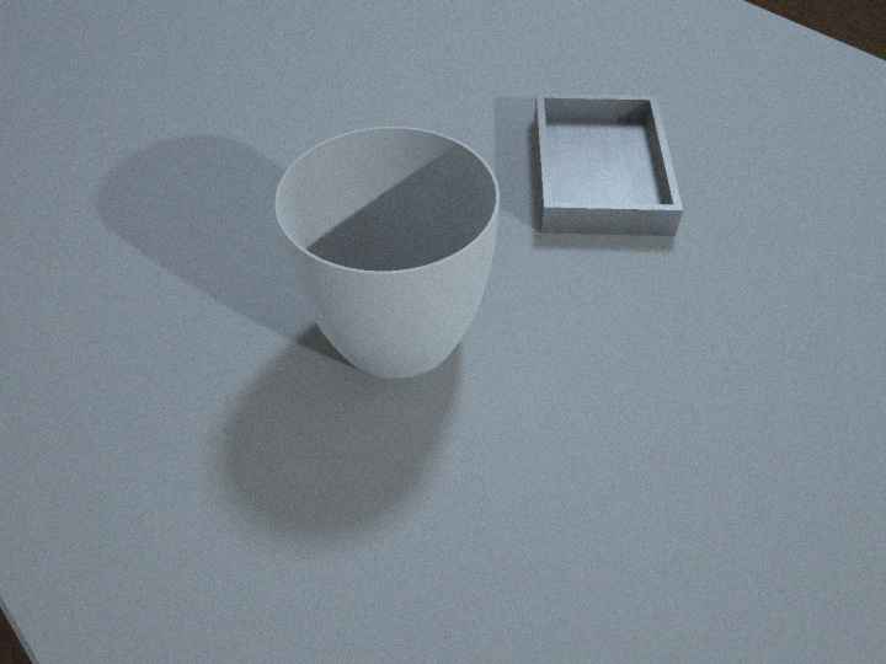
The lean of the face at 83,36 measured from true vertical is 90°.
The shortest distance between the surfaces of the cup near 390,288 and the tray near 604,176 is 0.055 m.
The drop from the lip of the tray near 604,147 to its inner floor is 0.012 m.
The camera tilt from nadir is 40°.
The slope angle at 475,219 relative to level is 84°.
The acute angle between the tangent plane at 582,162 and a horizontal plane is 0°.
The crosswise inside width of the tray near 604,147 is 0.056 m.
